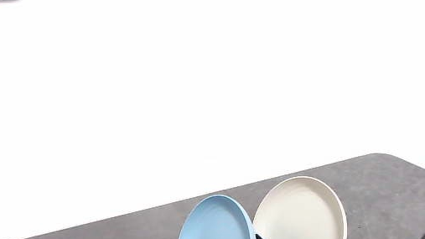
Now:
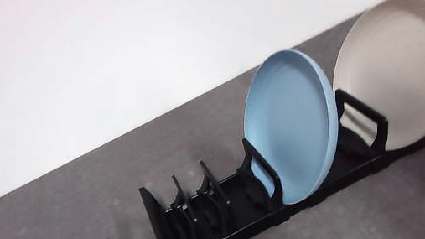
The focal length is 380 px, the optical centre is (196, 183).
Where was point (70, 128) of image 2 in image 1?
[5, 215]
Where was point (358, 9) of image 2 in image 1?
[274, 174]
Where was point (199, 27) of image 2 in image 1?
[150, 156]
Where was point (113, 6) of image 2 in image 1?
[84, 122]
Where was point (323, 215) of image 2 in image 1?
out of view
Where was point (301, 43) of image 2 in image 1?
[228, 189]
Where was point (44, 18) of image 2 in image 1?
[18, 115]
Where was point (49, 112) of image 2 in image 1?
out of view
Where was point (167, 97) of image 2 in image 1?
[107, 206]
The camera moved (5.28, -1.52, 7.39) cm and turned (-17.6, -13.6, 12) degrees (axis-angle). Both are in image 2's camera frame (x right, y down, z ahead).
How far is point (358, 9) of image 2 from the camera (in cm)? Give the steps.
Match in image 1: (274, 174)
Lens distortion: small
Without the rotation = (274, 174) rotated by (17.6, 13.6, -12) degrees = (366, 17)
Parallax in x = 366 − 358 = 8 px, too small to triangulate
Depth ≈ 83.5 cm
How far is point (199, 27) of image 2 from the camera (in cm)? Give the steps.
Match in image 1: (150, 156)
Lens distortion: small
Without the rotation = (150, 156) rotated by (17.6, 13.6, -12) degrees = (223, 34)
Parallax in x = 223 − 199 = 24 px
Pixels from centre = 223 − 196 = 27 px
Depth = (focal length × move right − pixels from centre × move ahead) ÷ parallax = (380 × 5.28 − 27 × 7.39) ÷ 24 = (2006.4 − 199.53) ÷ 24 = 1806.87 ÷ 24 = 75.3 cm
